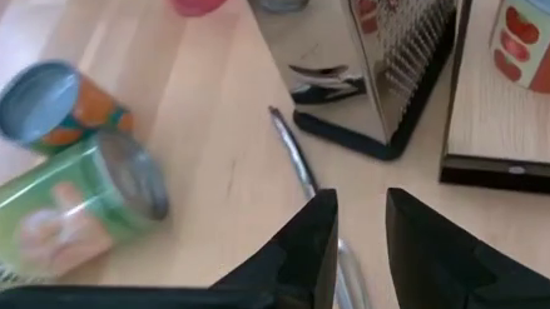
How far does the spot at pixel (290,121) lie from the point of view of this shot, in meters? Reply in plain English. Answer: From the viewpoint of this photo, the spot at pixel (290,121) is 0.284 meters away.
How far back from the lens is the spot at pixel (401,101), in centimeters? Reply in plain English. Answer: The spot at pixel (401,101) appears at a camera distance of 22.8 centimeters.
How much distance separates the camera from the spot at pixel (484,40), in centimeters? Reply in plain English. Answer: The distance from the camera to the spot at pixel (484,40) is 21.6 centimeters.
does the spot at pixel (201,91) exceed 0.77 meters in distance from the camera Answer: No.
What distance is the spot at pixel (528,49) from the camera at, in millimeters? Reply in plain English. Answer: The range from the camera to the spot at pixel (528,49) is 174 millimeters.
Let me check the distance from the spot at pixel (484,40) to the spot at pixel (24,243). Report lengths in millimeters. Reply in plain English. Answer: Straight-line distance, the spot at pixel (484,40) to the spot at pixel (24,243): 278 millimeters.
